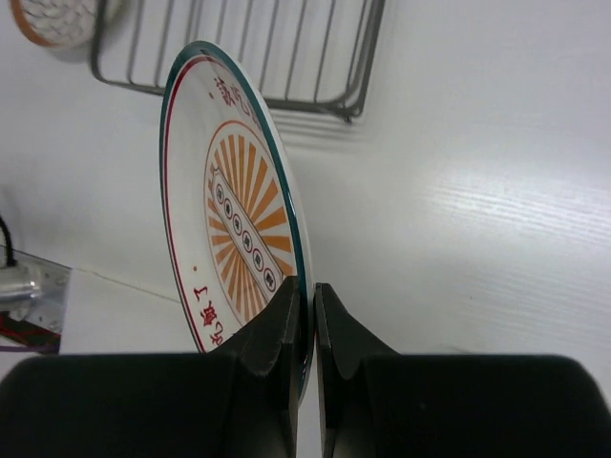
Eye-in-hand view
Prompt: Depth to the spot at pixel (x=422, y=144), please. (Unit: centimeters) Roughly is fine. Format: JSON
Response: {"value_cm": 34}

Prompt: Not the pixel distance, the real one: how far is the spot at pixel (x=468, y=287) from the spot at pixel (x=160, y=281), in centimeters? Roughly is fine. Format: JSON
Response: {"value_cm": 33}

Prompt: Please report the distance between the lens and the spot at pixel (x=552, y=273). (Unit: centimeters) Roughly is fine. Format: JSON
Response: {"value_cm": 30}

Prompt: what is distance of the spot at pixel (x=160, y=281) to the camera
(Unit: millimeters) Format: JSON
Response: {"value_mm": 439}

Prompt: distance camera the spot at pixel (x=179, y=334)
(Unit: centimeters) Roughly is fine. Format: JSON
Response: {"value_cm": 43}

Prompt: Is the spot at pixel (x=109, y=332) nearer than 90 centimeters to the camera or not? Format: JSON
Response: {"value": true}

